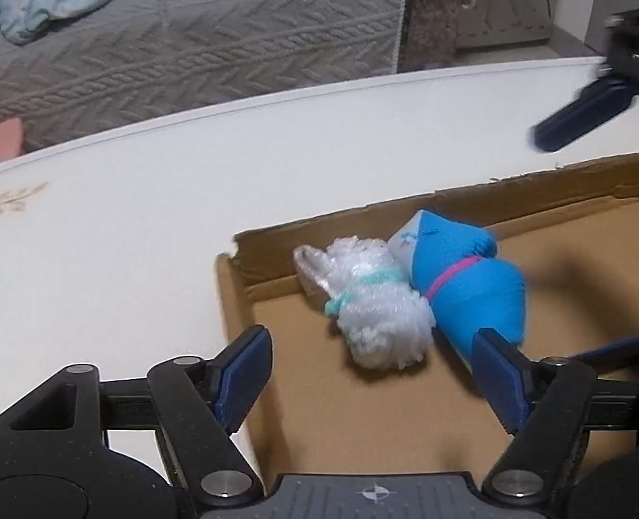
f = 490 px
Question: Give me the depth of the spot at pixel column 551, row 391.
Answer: Around 9.1cm.

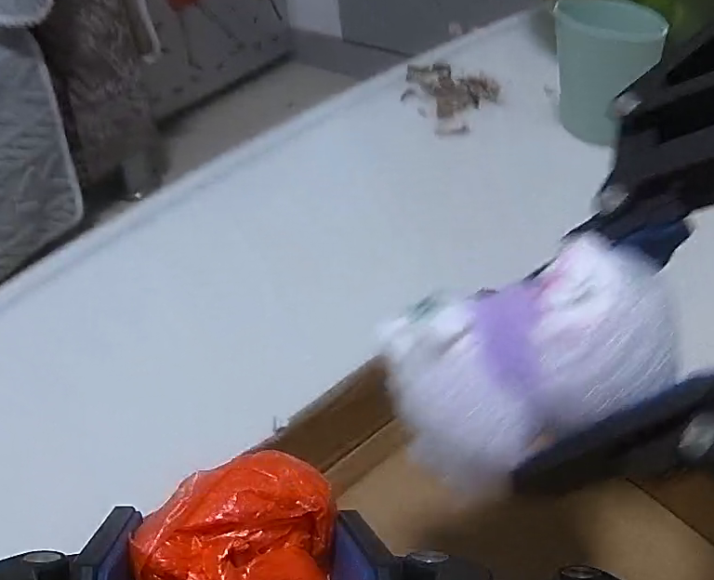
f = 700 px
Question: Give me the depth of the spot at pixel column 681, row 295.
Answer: Around 32.8cm.

